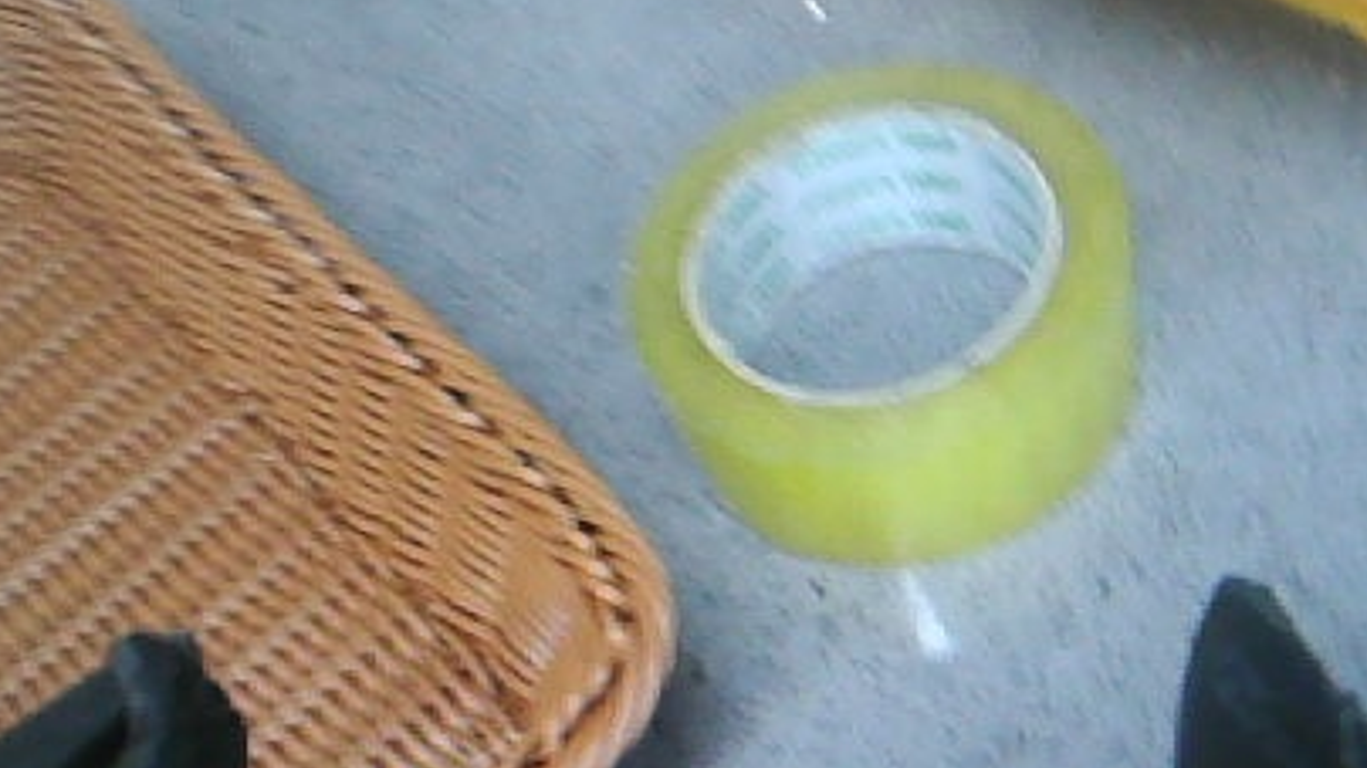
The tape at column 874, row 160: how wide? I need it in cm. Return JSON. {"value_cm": 10.4}
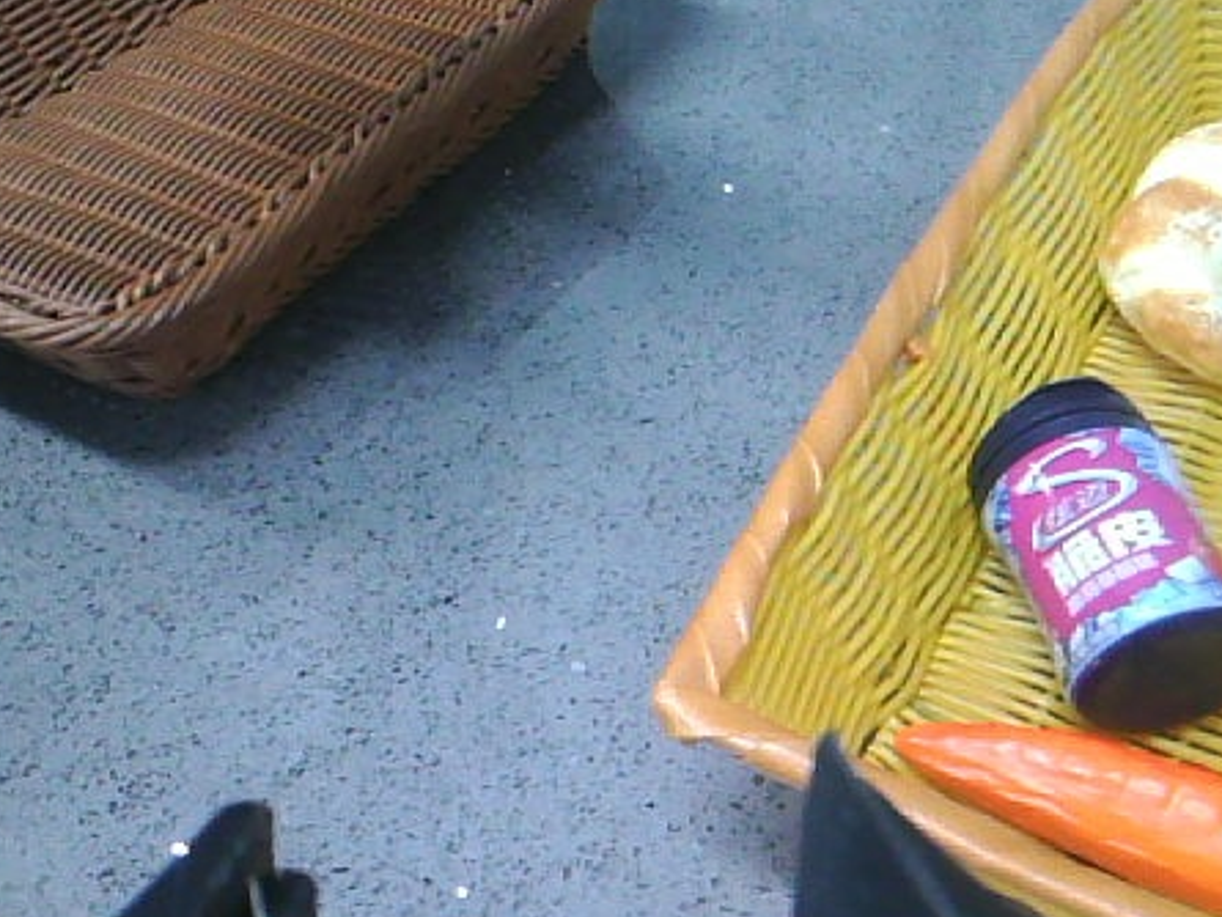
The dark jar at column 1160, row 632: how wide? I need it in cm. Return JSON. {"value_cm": 4.3}
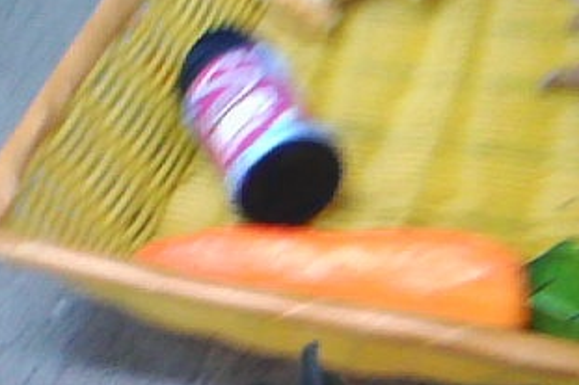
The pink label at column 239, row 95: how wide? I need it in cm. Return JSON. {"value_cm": 4.3}
